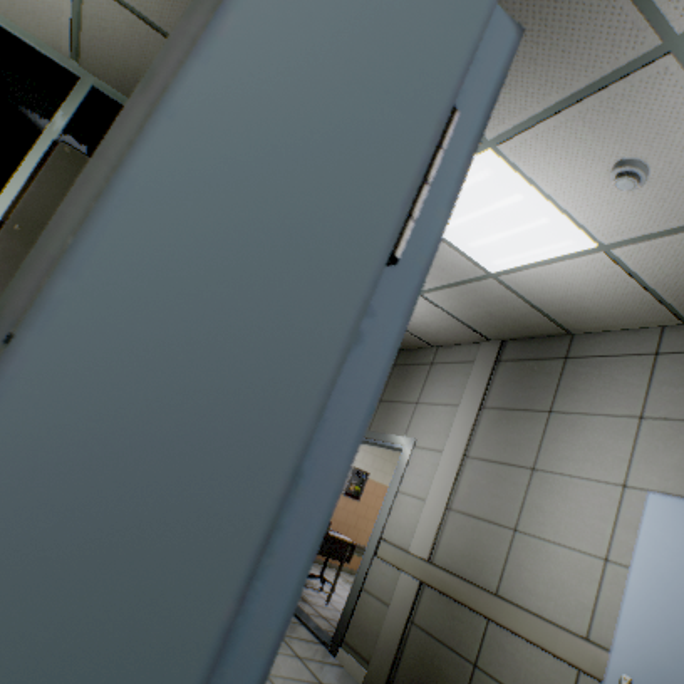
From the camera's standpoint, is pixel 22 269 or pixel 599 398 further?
pixel 599 398

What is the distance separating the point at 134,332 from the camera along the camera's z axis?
0.37 metres

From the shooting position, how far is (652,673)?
2523 mm

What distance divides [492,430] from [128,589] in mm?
4614

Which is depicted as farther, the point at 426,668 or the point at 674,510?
the point at 426,668

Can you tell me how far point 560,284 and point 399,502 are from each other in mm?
2806

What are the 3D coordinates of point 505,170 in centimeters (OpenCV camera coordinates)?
(90, -93, 284)

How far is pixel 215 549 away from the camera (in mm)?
380

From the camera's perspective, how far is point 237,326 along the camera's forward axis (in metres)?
0.40

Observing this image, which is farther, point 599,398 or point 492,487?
point 492,487

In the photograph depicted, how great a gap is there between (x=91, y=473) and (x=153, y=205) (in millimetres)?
177

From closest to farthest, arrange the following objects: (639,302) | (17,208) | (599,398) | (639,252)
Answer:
(17,208)
(639,252)
(639,302)
(599,398)

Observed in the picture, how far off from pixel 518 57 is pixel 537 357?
2.94 m

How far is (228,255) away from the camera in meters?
0.40

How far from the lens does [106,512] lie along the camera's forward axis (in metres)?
0.35

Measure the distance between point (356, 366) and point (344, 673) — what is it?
199 inches

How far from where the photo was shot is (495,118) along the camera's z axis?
8.30 ft

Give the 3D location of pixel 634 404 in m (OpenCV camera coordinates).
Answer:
(2.06, 0.44, 3.54)

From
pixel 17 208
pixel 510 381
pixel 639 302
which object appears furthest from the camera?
pixel 510 381

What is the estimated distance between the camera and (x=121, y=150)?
43 cm

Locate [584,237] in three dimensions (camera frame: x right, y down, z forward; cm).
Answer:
(146, -63, 307)

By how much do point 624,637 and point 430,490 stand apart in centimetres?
238

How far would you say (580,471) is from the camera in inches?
144
